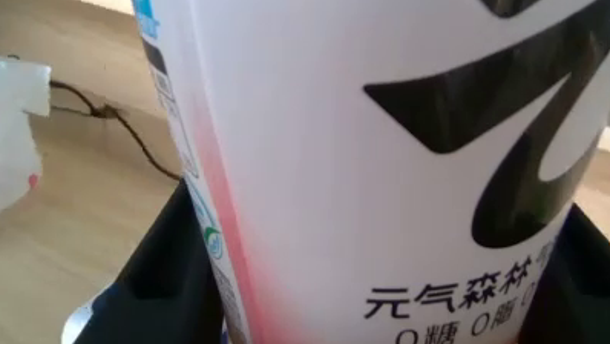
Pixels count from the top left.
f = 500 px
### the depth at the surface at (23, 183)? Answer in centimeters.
Roughly 45.6 cm.

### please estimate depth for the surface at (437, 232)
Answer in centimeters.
Roughly 6.4 cm.

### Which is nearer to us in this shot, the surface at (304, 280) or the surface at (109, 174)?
The surface at (304, 280).

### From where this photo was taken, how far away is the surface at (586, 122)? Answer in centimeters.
Roughly 6.1 cm.

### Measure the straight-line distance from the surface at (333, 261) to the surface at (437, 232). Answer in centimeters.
Roughly 1.4 cm.

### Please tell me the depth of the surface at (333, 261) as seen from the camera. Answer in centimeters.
Roughly 6.7 cm.

